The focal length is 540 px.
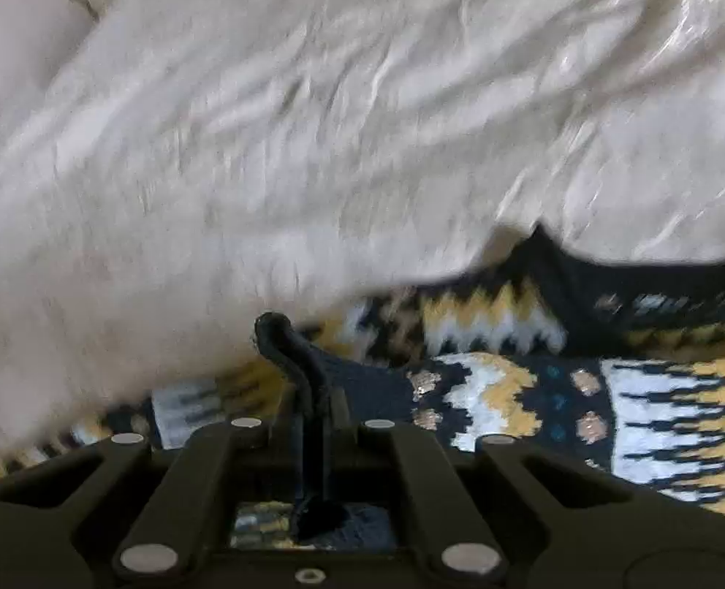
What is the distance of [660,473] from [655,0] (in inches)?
14.38

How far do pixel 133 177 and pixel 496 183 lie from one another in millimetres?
308

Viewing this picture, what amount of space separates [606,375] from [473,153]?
0.552ft

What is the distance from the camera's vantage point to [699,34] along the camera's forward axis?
1.024 feet

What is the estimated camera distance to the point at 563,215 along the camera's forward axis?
0.938ft

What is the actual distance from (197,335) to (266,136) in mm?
169

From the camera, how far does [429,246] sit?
0.301 meters

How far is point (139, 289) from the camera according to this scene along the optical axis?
35.9cm

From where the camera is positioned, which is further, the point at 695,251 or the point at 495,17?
the point at 495,17

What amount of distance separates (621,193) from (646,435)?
0.141 metres

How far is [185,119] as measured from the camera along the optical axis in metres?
0.452

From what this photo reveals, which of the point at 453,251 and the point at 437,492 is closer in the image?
the point at 437,492

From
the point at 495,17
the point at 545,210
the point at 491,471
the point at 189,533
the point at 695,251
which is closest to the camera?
the point at 189,533

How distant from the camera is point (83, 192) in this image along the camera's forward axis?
449 millimetres

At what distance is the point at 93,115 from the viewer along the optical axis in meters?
0.516

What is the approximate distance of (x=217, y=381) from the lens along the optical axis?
29.5 centimetres

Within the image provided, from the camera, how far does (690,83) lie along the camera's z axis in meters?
0.295

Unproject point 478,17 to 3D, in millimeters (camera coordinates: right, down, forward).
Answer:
(100, -227, 399)

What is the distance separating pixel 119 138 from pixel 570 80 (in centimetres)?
41.0

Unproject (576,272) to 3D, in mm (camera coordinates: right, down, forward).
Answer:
(110, -11, 263)

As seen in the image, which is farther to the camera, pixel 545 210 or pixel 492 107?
pixel 492 107

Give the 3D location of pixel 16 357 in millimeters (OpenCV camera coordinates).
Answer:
(-271, 52, 361)

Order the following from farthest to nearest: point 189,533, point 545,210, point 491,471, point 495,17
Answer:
1. point 495,17
2. point 545,210
3. point 491,471
4. point 189,533
